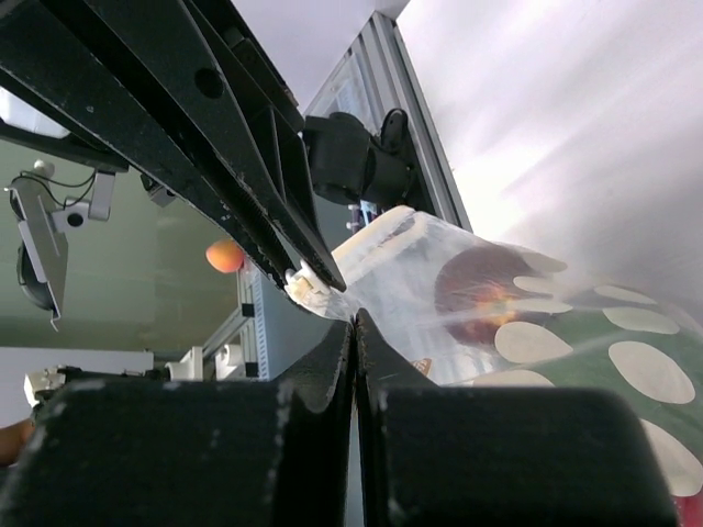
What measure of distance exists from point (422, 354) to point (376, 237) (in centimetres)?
6.1

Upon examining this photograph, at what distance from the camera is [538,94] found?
0.398 m

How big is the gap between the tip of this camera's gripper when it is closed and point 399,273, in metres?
0.066

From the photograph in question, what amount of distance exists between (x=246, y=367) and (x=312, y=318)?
21.1cm

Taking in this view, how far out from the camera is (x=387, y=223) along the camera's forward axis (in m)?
0.220

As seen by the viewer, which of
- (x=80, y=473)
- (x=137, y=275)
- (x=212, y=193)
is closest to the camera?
(x=80, y=473)

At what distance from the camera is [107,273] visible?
1.460 m

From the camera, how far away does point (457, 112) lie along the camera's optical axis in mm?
482

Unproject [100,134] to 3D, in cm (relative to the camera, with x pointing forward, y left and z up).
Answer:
(13.9, 8.4, 4.3)

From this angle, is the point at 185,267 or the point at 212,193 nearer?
the point at 212,193

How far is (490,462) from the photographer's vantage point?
0.100ft

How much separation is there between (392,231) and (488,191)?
251 mm

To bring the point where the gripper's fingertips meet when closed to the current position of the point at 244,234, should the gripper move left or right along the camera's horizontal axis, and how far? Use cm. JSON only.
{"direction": "left", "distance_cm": 4.1}

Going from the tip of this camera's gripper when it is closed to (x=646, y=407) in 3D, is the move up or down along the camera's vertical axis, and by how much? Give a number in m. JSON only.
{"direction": "down", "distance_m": 0.045}

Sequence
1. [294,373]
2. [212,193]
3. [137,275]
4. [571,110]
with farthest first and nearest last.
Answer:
1. [137,275]
2. [571,110]
3. [212,193]
4. [294,373]

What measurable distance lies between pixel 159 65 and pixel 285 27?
62.8 centimetres

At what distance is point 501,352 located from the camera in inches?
7.60

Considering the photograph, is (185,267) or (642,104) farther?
(185,267)

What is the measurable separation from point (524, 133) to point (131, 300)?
5.110 feet

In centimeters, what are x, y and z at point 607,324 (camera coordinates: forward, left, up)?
(21.2, -12.5, -2.9)

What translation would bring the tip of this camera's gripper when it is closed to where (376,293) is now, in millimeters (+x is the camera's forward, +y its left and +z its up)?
(51, -10, 4)

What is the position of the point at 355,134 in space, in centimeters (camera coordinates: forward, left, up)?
(46.0, 0.1, 14.1)

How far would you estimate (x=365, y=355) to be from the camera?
102 millimetres

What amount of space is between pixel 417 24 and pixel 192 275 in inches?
49.57

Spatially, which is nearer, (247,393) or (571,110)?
(247,393)

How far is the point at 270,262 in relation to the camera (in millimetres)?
168

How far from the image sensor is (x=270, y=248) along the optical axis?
0.167 metres
